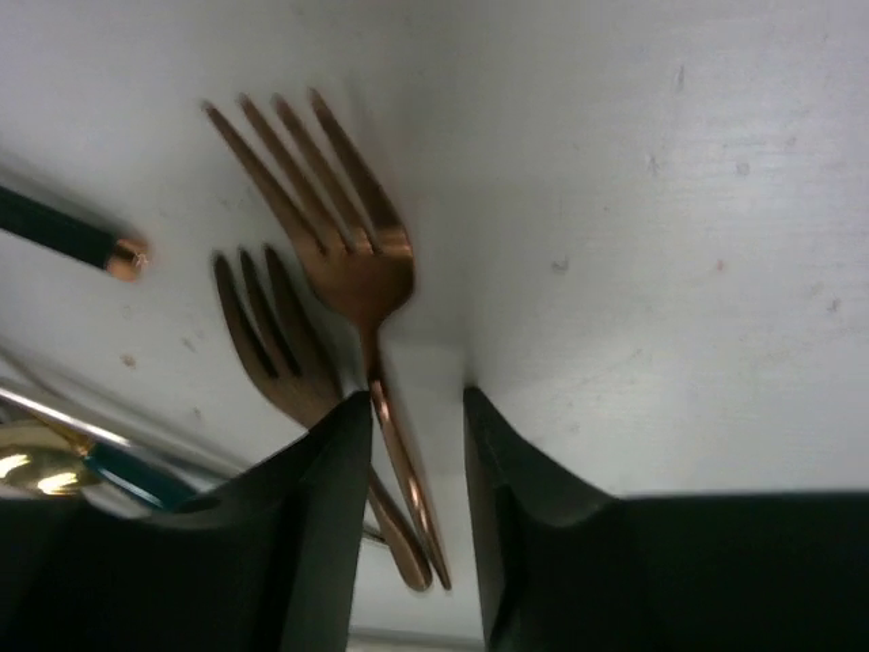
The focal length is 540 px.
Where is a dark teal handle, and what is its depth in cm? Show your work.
Pixel: (145, 482)
Opposite edges: (130, 495), (146, 463)
Span in pixels = sqrt((146 - 130)^2 + (495 - 463)^2) = 36 px
Actual span ≈ 1.4 cm
Depth = focal length * actual span / span in pixels = 540 * 1.4 / 36 = 21.0 cm
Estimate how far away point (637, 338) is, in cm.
12.7
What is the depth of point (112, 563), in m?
0.04
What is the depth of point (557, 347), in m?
0.13
